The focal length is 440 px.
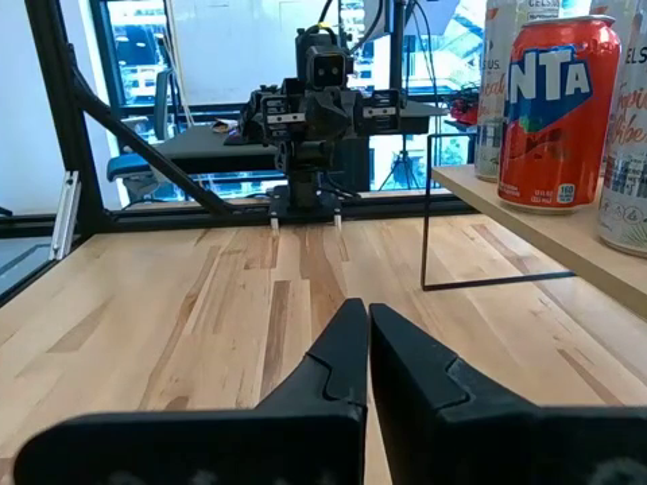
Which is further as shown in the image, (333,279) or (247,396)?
(333,279)

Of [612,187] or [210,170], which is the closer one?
[612,187]

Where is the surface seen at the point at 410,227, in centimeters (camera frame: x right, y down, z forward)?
(14.5, -2.6, 72.7)

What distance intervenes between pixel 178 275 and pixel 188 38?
315.9 centimetres

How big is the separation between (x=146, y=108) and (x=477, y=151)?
141.95 inches

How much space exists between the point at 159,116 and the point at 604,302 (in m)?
3.434

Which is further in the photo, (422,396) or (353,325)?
(353,325)

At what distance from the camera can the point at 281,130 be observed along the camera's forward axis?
0.579 meters

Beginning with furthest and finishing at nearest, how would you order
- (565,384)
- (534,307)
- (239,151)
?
(239,151) → (534,307) → (565,384)

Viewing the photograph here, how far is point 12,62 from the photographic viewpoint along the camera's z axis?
2.551 meters

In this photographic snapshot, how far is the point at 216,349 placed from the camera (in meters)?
0.422

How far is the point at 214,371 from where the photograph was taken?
39.1 cm

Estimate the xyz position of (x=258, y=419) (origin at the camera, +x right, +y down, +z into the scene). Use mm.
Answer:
(-5, 14, 36)

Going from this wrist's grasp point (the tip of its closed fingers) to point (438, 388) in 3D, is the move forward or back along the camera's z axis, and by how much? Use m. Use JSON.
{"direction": "back", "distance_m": 0.046}

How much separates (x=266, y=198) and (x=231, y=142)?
1.579 ft

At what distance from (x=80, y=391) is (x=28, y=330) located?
0.477 feet

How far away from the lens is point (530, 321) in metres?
0.443

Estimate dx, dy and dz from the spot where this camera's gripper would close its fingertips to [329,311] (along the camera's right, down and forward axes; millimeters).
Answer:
(-6, 57, 369)

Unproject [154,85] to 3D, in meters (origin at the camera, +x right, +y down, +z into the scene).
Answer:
(-1.326, -1.232, 3.441)

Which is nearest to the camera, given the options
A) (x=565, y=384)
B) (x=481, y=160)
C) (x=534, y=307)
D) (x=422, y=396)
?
(x=422, y=396)

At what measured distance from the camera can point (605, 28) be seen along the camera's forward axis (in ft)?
0.832

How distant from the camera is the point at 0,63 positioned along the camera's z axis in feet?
8.281

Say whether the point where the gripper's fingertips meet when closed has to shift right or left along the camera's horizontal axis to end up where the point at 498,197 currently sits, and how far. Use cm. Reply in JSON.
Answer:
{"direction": "right", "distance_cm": 12.5}

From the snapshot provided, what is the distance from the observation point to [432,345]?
0.258 ft

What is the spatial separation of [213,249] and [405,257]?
0.286 m

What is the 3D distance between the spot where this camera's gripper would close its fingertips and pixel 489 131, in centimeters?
32.3

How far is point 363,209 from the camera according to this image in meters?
0.794
